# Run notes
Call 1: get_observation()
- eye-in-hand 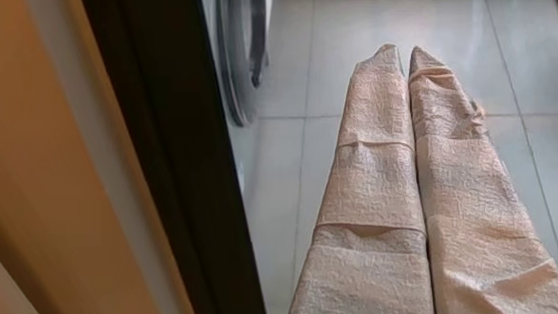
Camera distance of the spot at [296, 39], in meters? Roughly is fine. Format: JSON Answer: {"answer_m": 1.75}
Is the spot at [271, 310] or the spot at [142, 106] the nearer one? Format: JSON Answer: {"answer": "spot at [142, 106]"}
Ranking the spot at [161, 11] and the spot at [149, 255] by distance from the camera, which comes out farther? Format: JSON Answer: {"answer": "spot at [149, 255]"}
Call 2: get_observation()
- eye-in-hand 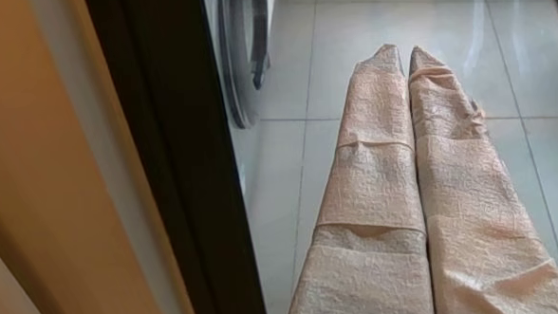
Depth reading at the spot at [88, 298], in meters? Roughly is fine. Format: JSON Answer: {"answer_m": 0.83}
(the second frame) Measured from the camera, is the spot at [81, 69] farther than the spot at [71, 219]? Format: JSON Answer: {"answer": false}
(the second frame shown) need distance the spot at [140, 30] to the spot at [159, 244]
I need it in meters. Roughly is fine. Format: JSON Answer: {"answer_m": 0.32}
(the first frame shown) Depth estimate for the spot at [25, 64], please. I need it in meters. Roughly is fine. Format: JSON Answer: {"answer_m": 0.57}
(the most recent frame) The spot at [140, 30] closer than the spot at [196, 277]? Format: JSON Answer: {"answer": true}
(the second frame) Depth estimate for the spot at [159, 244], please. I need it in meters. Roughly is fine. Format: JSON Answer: {"answer_m": 0.85}
